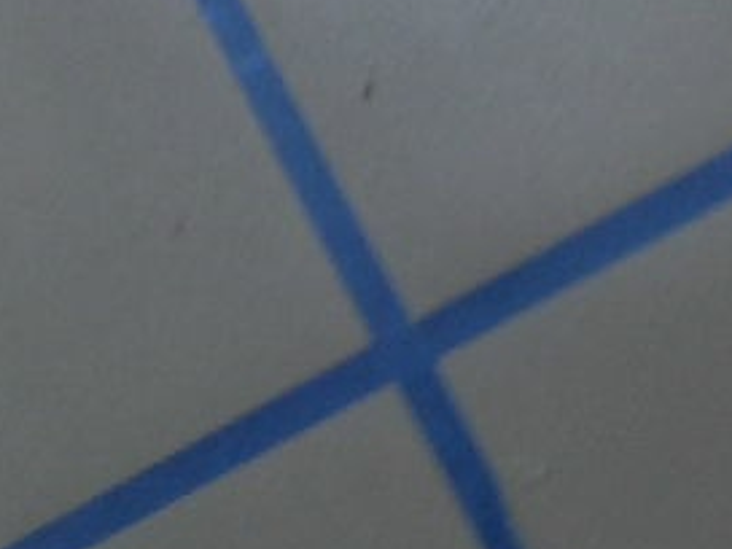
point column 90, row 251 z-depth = 30cm.
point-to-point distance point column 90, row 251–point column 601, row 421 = 13cm.
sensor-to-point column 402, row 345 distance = 27cm.
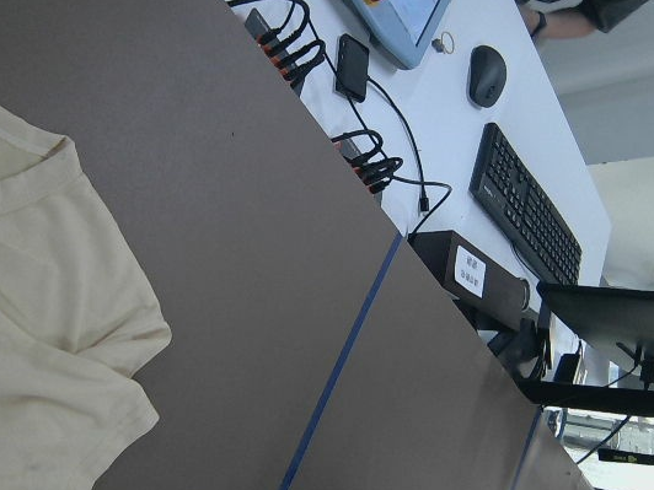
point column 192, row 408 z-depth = 41cm.
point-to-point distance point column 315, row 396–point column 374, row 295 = 12cm.
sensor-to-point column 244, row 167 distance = 45cm.
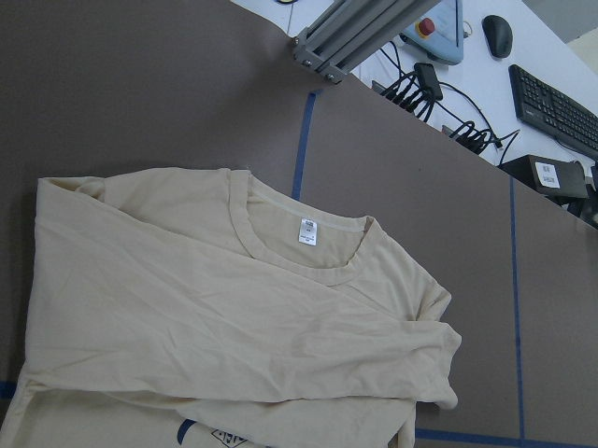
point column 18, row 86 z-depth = 33cm.
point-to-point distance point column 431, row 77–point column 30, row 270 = 74cm.
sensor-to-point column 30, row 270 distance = 31cm.
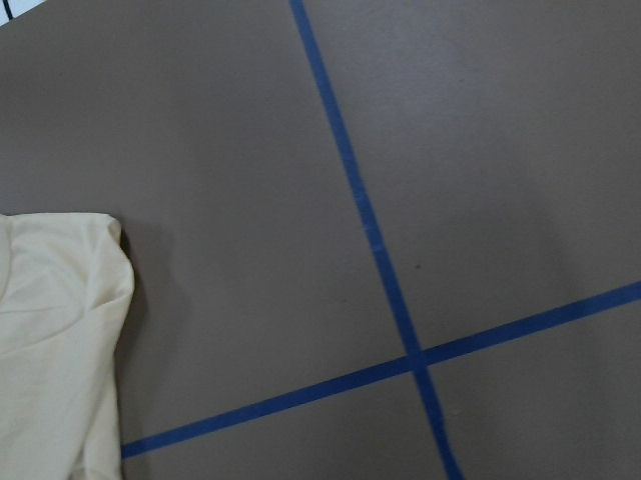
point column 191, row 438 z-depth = 33cm.
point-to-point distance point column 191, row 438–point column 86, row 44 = 34cm.
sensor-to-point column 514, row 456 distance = 28cm.
